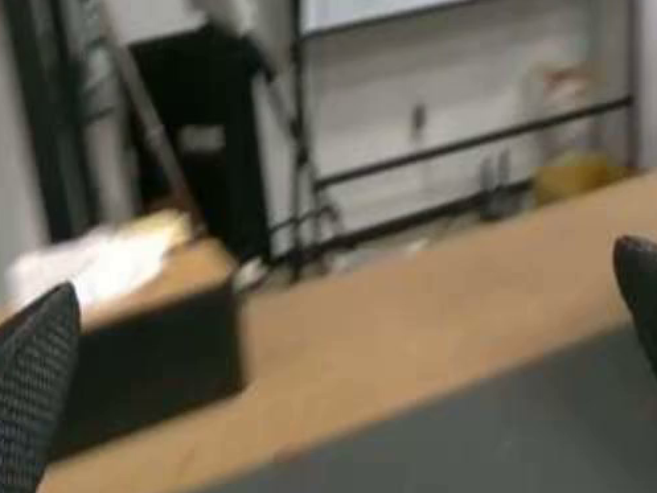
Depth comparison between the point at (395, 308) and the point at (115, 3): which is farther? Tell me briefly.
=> The farther one is the point at (115, 3).
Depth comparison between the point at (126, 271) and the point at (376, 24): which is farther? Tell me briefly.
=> The farther one is the point at (376, 24).
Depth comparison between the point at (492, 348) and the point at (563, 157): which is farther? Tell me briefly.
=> The farther one is the point at (563, 157).
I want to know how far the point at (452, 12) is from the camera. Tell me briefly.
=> I'd say 2.72 m.
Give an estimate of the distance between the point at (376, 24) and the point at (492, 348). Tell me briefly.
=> Best guess: 2.08 m.
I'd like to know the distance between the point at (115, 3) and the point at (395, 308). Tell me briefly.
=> My estimate is 1.98 m.
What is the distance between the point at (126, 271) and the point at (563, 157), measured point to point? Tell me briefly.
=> Somewhere around 2.78 m.
